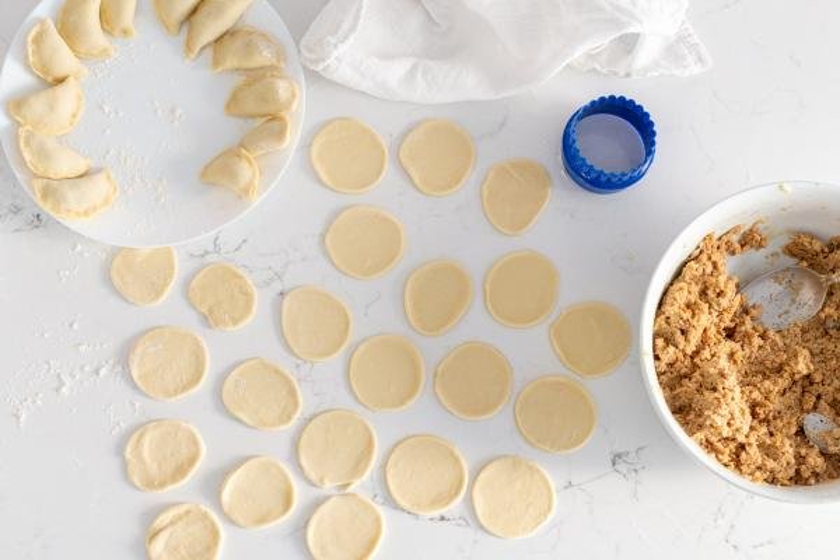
Prompt: Depth of the folded dumpling at pixel (76, 195) from the viewer? Reply in plain English.
Response: About 4.2 ft.

Prompt: I want to know how far the blue cookie cutter is from the camera. Reply in plain English.
Response: Its depth is about 4.3 ft.

Prompt: i need the depth for point (198, 58)
Reply in plain English.
Response: The camera is 4.4 ft from point (198, 58).

Prompt: Under 2 ft from the camera, the raw dough round at pixel (426, 475)?
Response: No.

Prompt: More than 6 ft between the camera and point (636, 412)?
Response: No.

Prompt: depth from camera for point (268, 354)
Reply in plain English.
Response: Close to 4.3 ft.

Prompt: How far off is point (234, 272) from whoever took this picture? Reply in plain English.
Response: Roughly 4.3 ft.

